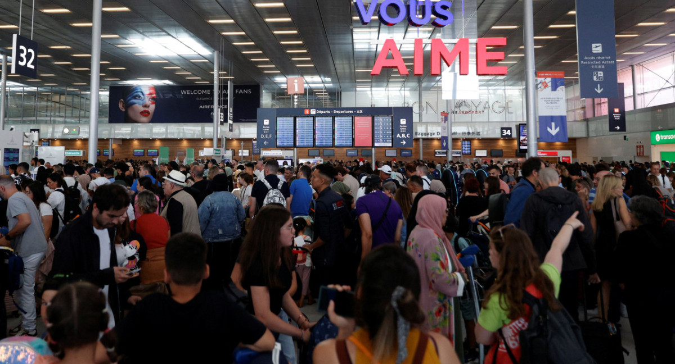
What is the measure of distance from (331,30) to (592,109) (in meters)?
19.1

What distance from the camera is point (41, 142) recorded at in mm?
28234

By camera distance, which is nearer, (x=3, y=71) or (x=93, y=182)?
(x=93, y=182)

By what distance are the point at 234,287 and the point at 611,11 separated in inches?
375

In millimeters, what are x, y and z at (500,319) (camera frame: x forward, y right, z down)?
(2104, 817, 688)

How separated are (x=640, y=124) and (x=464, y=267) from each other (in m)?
23.0

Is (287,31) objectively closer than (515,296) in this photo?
No

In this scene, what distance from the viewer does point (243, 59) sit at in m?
20.8

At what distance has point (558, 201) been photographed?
342 centimetres

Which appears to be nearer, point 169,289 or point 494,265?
point 494,265

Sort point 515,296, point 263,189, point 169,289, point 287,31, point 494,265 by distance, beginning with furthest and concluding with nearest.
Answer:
1. point 287,31
2. point 263,189
3. point 169,289
4. point 494,265
5. point 515,296

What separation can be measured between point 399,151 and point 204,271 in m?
26.5

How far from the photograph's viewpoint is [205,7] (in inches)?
543

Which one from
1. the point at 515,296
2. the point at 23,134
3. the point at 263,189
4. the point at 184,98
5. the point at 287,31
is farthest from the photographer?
the point at 184,98

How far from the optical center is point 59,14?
14484mm

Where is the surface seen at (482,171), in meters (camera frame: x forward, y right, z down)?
(10.53, 3.63, -0.26)

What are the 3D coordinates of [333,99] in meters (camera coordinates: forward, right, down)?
(30.98, -0.31, -6.07)

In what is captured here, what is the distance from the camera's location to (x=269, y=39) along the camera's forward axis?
687 inches

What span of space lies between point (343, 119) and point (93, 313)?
1187 cm

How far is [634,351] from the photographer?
13.0 feet

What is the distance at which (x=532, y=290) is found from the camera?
2.10 meters

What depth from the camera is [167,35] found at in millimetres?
16828

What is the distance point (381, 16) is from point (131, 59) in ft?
48.2
